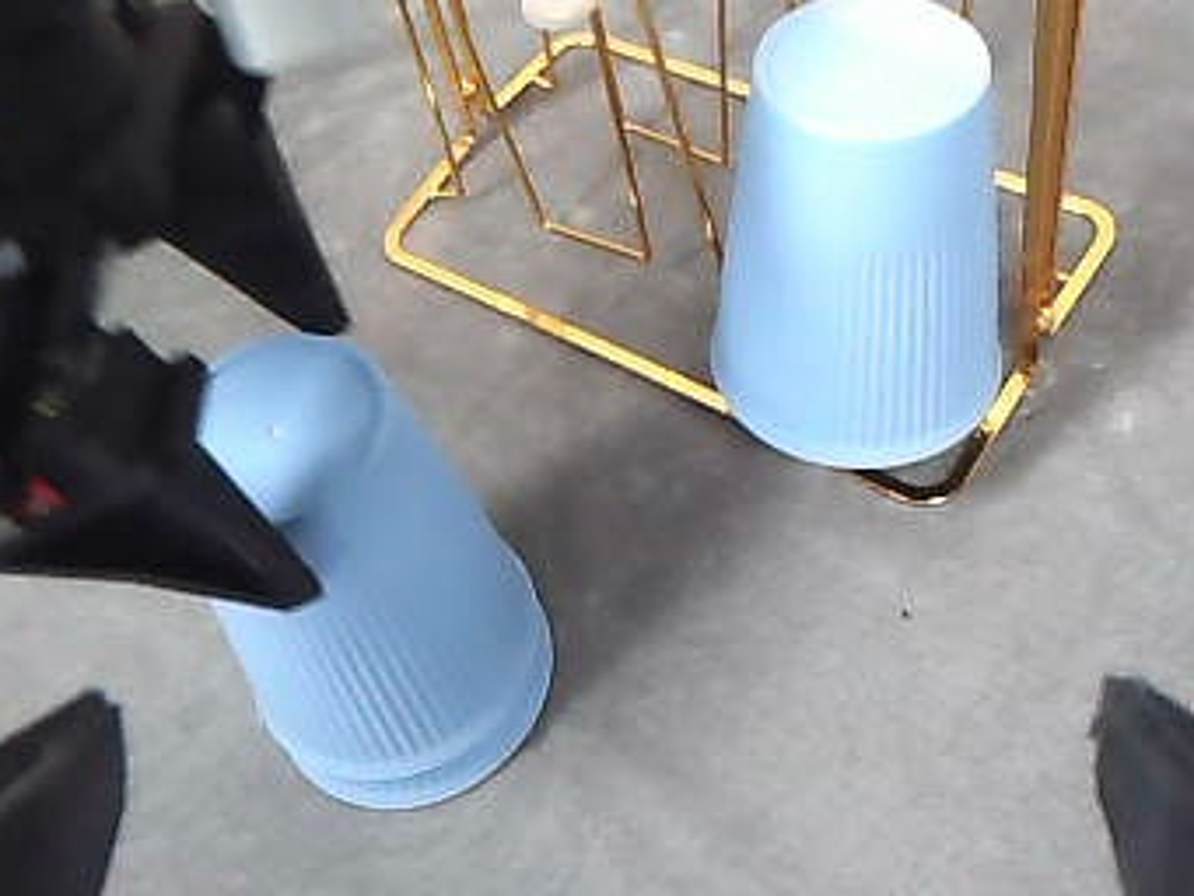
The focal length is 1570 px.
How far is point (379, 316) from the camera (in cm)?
55.1
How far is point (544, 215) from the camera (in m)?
0.566
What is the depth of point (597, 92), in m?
0.602
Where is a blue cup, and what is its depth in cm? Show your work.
Position in the image: (856, 327)
Endpoints: (730, 231), (996, 231)
Size in pixels = 996 - 730 = 266 px
True size ≈ 6.7 cm
Depth = focal length · true size / size in pixels = 1570 · 6.7 / 266 = 39.5 cm
